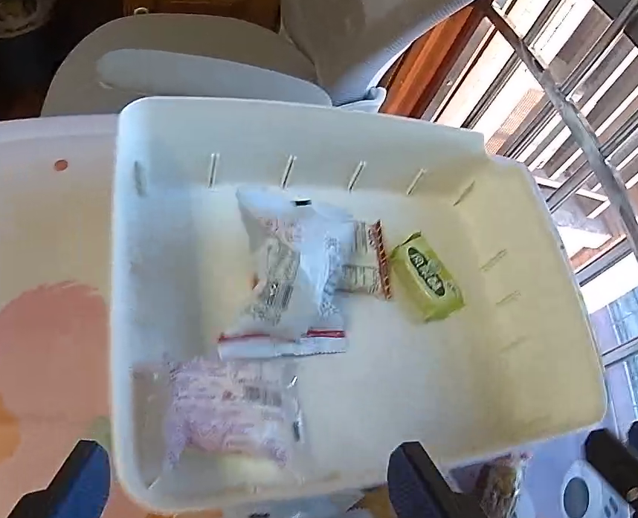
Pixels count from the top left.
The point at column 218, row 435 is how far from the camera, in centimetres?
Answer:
22.3cm
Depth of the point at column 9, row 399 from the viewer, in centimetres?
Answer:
23.0cm
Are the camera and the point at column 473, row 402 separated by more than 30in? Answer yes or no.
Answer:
no
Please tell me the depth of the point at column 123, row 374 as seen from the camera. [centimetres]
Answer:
18.6cm
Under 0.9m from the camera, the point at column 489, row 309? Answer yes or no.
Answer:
yes
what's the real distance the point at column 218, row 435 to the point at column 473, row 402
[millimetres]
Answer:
209mm
